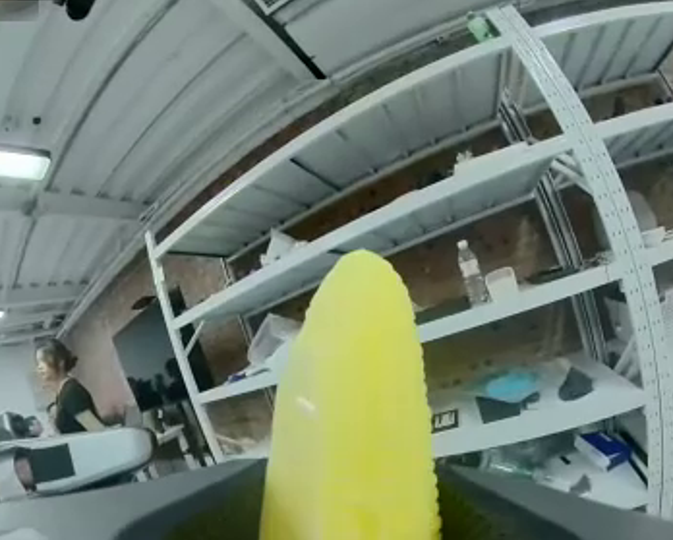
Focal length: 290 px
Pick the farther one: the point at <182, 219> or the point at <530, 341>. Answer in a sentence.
Of the point at <182, 219> and the point at <530, 341>, the one with the larger depth is the point at <182, 219>.

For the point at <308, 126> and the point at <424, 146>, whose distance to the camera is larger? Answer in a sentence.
Of the point at <308, 126> and the point at <424, 146>, the more distant from the viewpoint is the point at <308, 126>.

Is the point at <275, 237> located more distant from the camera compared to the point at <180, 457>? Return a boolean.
False

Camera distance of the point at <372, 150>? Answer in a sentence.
Seen from the camera, the point at <372, 150> lies at a depth of 134 cm.

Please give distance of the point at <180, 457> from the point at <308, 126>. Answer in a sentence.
The point at <180, 457> and the point at <308, 126> are 308 cm apart.

